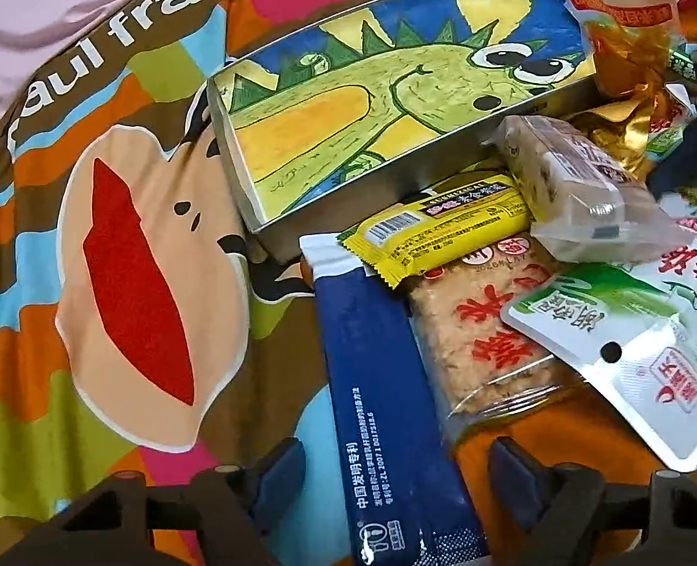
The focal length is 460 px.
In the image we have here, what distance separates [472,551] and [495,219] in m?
0.14

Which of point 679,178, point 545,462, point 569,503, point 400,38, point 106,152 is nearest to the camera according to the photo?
point 569,503

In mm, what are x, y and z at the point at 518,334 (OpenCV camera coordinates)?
(57, 17, 145)

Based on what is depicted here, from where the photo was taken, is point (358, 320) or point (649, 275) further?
point (358, 320)

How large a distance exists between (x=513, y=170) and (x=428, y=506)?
0.16 metres

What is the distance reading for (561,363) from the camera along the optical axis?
0.13m

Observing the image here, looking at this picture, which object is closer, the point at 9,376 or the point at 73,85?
the point at 9,376

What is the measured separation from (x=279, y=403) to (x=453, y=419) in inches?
3.03

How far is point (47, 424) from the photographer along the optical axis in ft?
0.64

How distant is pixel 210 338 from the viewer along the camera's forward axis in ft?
0.70

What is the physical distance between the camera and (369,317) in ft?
0.58

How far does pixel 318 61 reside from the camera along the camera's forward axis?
15.54 inches

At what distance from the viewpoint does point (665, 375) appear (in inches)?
4.38

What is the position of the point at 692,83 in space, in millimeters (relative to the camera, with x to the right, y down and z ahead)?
(214, -139, 212)

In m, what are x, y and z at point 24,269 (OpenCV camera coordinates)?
(-0.244, -0.018, 0.281)

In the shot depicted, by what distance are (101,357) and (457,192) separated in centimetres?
21.8

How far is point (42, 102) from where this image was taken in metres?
0.41

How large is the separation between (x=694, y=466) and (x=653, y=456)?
15 mm

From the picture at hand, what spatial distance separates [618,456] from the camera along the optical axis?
0.11m

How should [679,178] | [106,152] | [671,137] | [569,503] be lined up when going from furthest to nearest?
[106,152], [671,137], [679,178], [569,503]

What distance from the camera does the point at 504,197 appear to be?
0.691 feet

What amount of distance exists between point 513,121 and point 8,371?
32.6 centimetres
